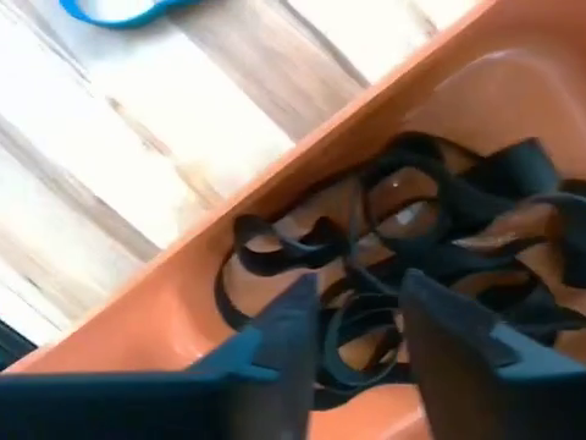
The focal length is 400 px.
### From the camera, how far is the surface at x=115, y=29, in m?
0.182m

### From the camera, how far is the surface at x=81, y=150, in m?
0.198m

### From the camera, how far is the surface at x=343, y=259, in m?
0.194m

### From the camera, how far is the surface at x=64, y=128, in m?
0.196m

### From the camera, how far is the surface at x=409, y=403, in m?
0.217m

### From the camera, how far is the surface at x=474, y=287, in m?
0.188m

